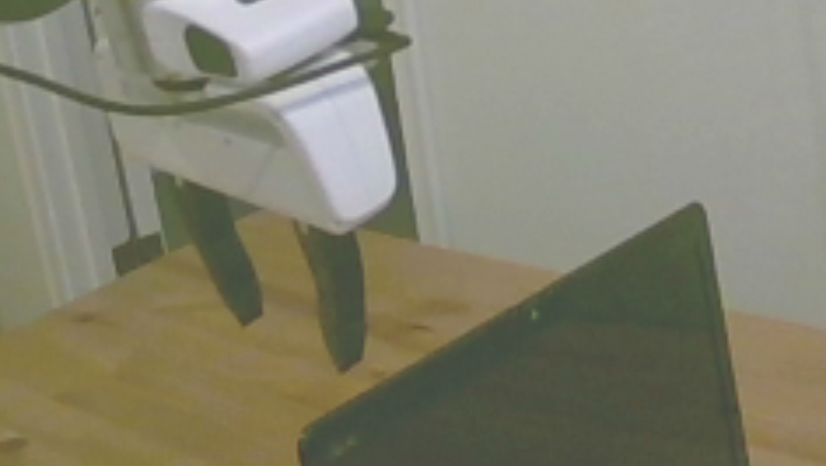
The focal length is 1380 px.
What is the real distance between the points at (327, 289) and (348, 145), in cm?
9.4
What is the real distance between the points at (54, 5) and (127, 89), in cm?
16.8
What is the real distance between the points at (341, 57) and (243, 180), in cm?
9.2
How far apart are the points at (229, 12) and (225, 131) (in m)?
0.077
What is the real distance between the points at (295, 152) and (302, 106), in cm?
3.2
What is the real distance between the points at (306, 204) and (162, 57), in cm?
9.3
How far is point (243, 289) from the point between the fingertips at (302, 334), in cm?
4.5
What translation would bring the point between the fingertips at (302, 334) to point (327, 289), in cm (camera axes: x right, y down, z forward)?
2.0, -3.5, -6.5
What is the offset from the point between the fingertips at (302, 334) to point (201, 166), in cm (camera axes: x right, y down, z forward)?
-4.6, -9.2, -4.1
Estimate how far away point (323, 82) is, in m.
0.606
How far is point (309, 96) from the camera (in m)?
0.600
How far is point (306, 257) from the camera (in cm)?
66.8
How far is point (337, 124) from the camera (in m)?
0.605
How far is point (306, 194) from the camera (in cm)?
62.8
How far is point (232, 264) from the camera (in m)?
0.744
